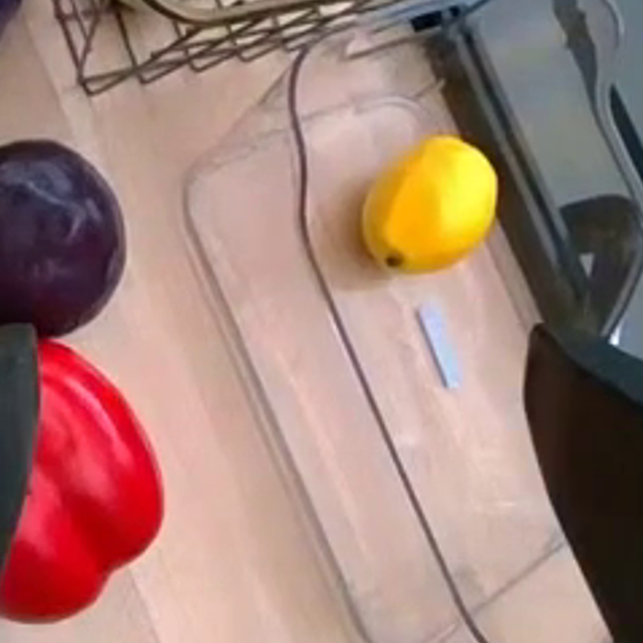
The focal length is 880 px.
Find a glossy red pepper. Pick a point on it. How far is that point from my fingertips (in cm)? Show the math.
Where the fingertips would meet: at (293, 376), depth ≈ 10.9 cm
Glossy red pepper: at (63, 509), depth ≈ 26.1 cm
Ahead = object depth − fingertip depth = 26.1 − 10.9 = 15.2 cm
Right of the fingertips ≈ -5.4 cm
Down from the fingertips ≈ 6.6 cm
Straight-line distance = √(ahead² + right² + down²) = √(15.2² + (-5.4)² + 6.6²) = 17.4 cm
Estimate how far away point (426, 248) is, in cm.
37.4
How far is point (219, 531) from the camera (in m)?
0.344
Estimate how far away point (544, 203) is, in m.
0.439
